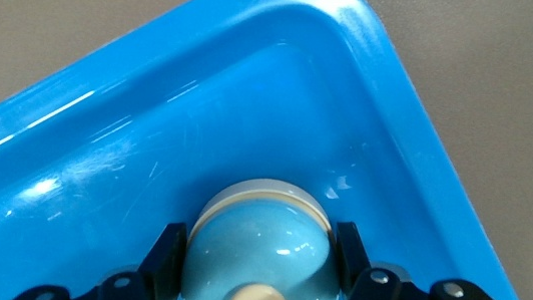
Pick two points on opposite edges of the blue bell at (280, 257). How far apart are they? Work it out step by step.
Real size ≈ 5.3 cm
Opposite edges: (185, 257), (335, 257)
Apparent size = 335 - 185 = 150 px
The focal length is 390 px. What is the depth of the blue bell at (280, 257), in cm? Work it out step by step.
Distance from the camera = focal length × real size / apparent size = 390 × 5.3 / 150 = 13.8 cm
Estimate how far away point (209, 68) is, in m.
0.150
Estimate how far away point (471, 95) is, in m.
0.163
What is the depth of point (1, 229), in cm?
15.8
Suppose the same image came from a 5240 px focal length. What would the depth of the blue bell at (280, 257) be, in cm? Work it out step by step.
Distance from the camera = focal length × real size / apparent size = 5240 × 5.3 / 150 = 185.1 cm
